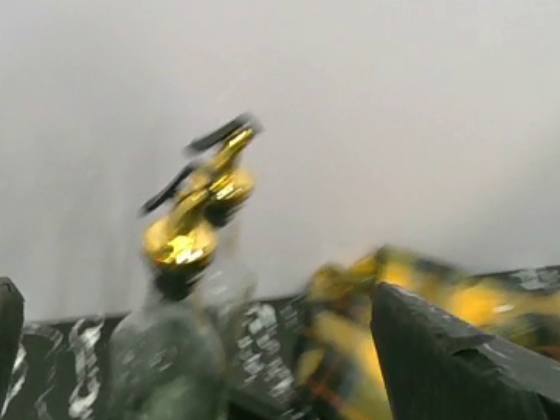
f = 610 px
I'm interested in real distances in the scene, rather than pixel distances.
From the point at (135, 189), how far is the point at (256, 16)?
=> 17.1cm
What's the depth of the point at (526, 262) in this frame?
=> 75.0cm
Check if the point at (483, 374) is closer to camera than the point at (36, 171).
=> Yes
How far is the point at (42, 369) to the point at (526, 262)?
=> 55.8cm
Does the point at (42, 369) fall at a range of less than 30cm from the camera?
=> No
